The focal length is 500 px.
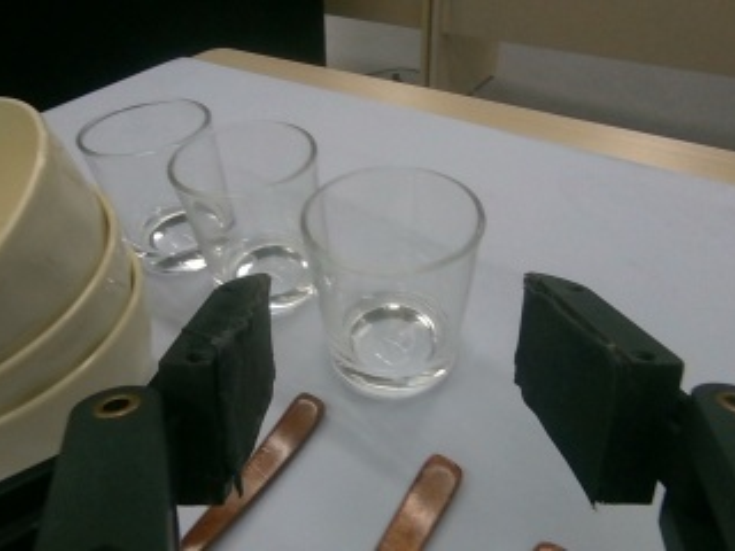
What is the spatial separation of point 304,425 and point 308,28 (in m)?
1.503

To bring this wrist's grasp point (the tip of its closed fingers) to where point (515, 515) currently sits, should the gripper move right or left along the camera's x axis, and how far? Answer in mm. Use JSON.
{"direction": "right", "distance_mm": 52}

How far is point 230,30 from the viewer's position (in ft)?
4.183

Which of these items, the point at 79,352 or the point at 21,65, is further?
the point at 21,65

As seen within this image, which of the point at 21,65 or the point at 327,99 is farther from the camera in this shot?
the point at 21,65

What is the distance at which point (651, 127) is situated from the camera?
1.848m

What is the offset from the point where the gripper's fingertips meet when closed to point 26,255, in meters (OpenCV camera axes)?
(-0.107, -0.013, 0.033)

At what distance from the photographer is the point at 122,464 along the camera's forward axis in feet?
0.178

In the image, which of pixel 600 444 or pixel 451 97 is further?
pixel 451 97

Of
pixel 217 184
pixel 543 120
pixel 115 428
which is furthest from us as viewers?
pixel 543 120

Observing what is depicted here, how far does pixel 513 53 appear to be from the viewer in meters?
2.414

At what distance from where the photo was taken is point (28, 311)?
0.495ft

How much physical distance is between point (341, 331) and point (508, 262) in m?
0.136

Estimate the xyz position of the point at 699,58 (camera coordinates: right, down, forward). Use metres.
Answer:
(0.888, -0.582, 1.359)

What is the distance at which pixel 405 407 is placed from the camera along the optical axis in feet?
0.758

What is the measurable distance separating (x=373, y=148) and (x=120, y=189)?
0.214 m

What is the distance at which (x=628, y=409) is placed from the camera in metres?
0.071

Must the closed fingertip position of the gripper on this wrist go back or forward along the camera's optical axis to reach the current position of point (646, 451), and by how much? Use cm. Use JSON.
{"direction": "back", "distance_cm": 3.9}

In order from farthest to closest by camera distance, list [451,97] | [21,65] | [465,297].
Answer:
[21,65] > [451,97] > [465,297]

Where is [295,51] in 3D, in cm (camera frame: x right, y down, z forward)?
(-21.6, -66.5, 147.4)

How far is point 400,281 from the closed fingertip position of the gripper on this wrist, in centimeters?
6.6

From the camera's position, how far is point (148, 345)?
220 mm

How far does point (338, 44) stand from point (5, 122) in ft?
8.922

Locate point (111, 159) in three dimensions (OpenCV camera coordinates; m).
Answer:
(-0.131, -0.060, 0.251)

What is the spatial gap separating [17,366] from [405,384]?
5.87 inches

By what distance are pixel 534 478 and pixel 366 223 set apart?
131 mm

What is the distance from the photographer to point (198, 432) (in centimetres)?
7.2
